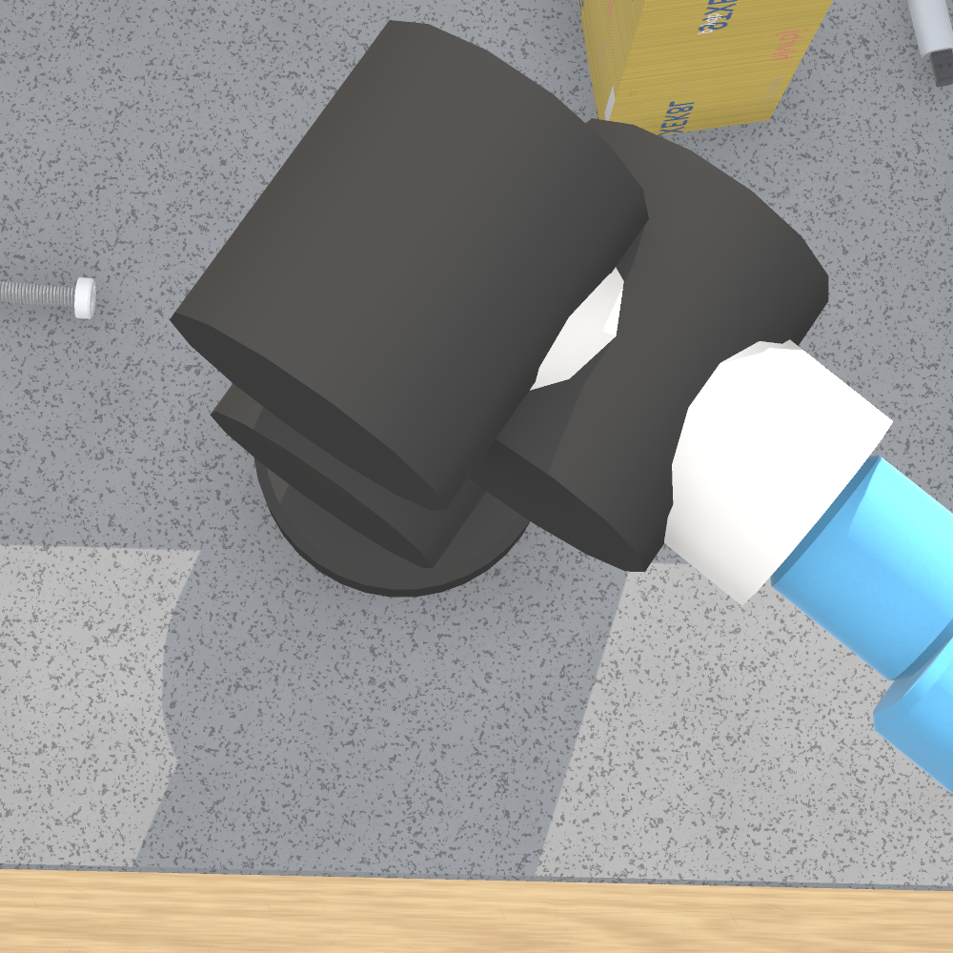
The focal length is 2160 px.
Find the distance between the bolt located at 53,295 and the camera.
Approximately 80.1 centimeters.

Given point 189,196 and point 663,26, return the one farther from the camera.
Point 189,196, I'd say.

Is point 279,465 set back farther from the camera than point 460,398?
yes

